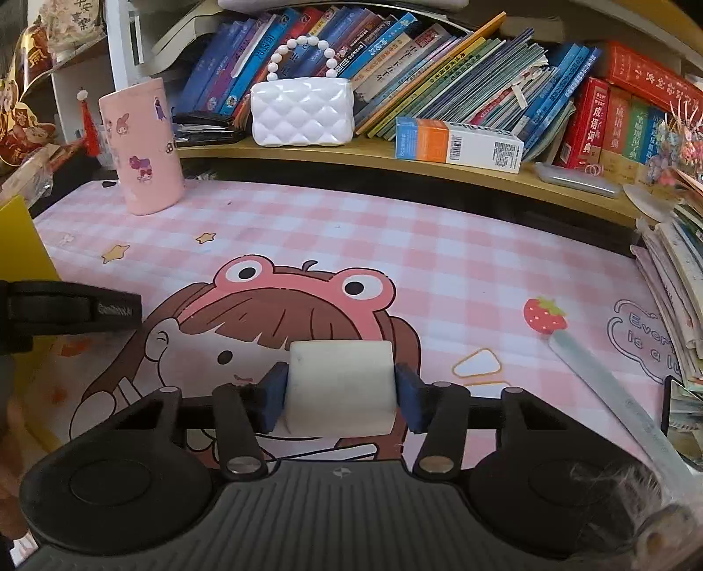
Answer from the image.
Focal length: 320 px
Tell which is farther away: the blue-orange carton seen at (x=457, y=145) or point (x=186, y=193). Point (x=186, y=193) is further away.
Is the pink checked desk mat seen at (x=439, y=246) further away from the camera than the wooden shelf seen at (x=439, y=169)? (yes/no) No
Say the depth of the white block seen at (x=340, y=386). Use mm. The depth is 133 millimeters.
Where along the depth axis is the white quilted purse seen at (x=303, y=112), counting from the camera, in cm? The camera is 34.9 centimeters from the white quilted purse seen at (x=303, y=112).
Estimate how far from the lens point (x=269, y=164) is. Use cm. Looks like 42.3 centimeters.
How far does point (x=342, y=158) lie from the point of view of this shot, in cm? About 36.4 centimeters.
